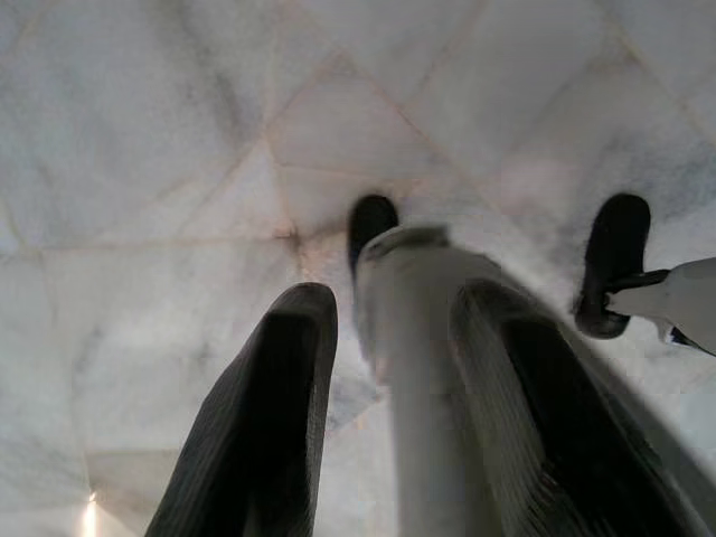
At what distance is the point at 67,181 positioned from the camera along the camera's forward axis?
632 mm

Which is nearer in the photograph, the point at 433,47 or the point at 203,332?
the point at 433,47

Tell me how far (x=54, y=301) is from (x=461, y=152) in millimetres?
624

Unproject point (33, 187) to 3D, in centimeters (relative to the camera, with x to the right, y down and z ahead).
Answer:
(-46.0, -11.1, 63.7)

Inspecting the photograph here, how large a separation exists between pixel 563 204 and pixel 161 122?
54.9 cm

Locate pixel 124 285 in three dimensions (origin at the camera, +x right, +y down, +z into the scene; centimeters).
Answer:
(-34.2, 2.8, 65.9)

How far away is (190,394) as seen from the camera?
0.689 metres

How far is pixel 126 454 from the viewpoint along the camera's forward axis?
0.718 meters

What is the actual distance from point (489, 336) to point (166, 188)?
632 mm

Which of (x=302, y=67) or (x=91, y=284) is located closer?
(x=302, y=67)

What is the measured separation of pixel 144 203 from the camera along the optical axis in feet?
2.073

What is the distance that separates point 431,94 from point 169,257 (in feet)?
1.389

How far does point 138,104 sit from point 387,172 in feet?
1.133

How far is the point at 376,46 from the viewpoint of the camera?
1.887 feet

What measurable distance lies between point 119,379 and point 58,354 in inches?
3.90

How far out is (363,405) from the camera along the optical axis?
67.1 centimetres

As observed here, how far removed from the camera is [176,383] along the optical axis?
0.687 m

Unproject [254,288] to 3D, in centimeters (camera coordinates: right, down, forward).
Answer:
(-15.1, 3.1, 65.0)

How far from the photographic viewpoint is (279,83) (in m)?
0.590

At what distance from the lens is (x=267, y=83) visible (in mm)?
591
